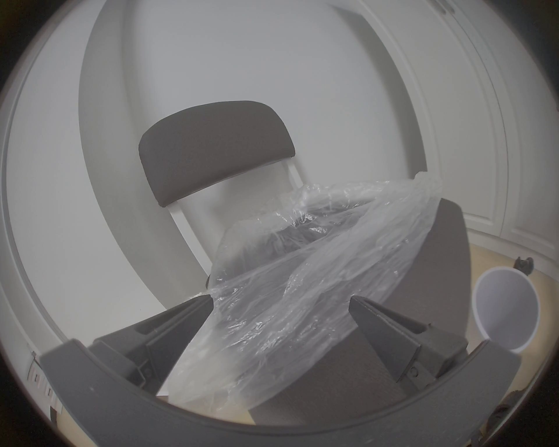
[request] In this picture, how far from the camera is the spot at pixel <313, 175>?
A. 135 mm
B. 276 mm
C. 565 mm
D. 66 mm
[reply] C.
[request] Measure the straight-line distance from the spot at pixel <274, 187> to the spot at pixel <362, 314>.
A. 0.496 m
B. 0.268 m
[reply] A.
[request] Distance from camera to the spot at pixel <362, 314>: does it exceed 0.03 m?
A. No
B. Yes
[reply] B.
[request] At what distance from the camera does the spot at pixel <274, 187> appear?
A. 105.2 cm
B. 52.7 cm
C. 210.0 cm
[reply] B.
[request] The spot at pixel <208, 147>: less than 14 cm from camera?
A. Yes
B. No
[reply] B.
